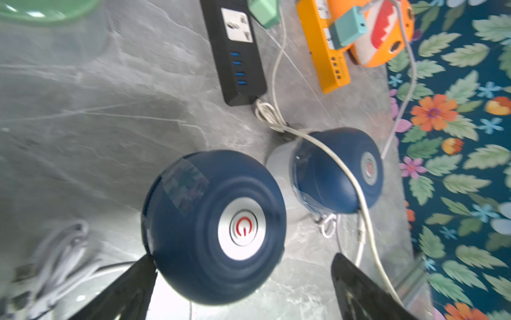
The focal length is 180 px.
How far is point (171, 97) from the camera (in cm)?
19.1
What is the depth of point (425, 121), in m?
0.494
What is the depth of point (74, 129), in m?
0.149
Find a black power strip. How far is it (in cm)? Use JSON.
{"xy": [227, 20], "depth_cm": 20.1}
